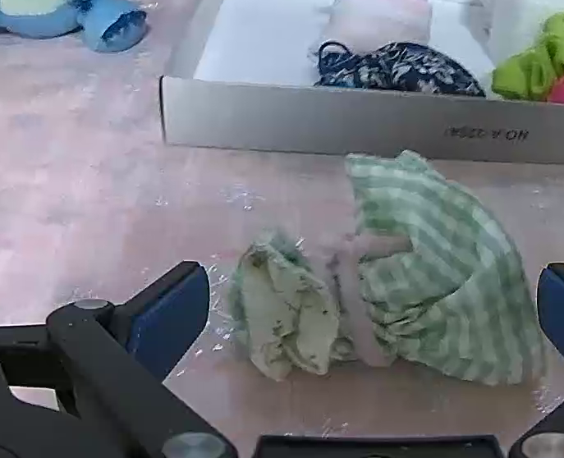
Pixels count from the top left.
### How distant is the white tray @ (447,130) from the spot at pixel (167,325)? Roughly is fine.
19 cm

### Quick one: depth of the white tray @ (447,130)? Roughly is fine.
27 cm

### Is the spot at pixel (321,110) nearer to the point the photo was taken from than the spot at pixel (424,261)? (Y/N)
N

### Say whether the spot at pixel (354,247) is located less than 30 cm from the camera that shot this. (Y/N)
Y

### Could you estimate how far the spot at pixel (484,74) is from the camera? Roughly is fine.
35 cm

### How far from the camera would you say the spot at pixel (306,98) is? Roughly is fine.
26 cm

